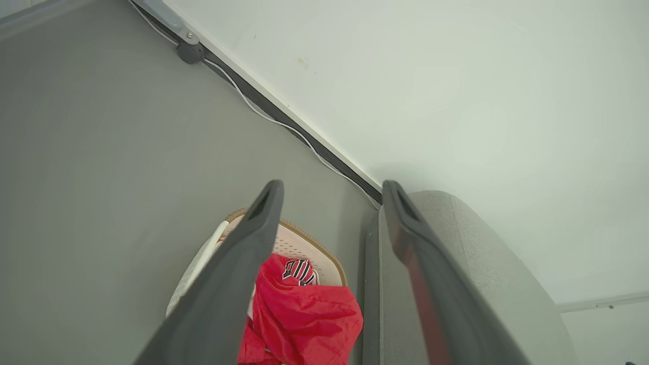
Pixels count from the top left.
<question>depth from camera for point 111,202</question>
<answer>37.4 cm.</answer>
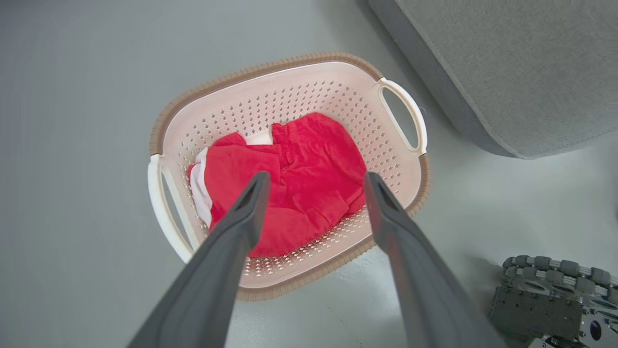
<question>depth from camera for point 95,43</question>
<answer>34.4 cm.</answer>
